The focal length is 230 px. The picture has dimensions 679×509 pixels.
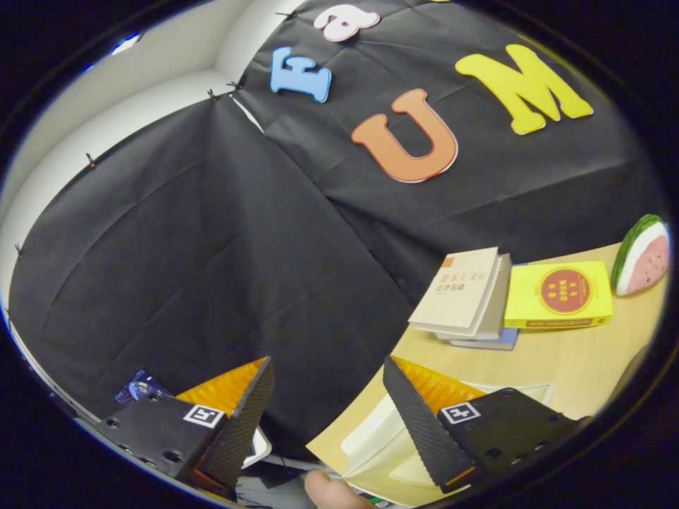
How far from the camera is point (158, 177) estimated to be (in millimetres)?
706

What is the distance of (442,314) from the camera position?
460 mm

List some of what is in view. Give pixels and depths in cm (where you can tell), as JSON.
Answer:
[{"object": "black cloth wall", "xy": [193, 247], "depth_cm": 77.9}, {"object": "light wooden table", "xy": [582, 360]}]

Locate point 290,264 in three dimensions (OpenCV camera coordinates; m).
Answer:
(-0.200, 0.044, 0.915)

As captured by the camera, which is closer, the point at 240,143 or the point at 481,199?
the point at 481,199

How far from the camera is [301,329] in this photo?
88.5cm

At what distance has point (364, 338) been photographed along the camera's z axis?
3.162ft

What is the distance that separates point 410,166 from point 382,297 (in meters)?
0.648

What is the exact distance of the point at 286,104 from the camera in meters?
0.805

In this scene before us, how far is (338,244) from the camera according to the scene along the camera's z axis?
97.7 centimetres

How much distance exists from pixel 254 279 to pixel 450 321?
2.399ft

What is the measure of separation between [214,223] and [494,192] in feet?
3.384

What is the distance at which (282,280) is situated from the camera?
2.946ft

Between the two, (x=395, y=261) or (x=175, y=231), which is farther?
(x=395, y=261)

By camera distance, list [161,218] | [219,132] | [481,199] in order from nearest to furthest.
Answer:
[481,199] → [161,218] → [219,132]

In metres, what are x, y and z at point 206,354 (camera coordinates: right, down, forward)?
(-0.540, 0.467, 0.727)

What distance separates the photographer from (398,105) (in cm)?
56.1

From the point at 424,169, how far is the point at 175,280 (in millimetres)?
1026
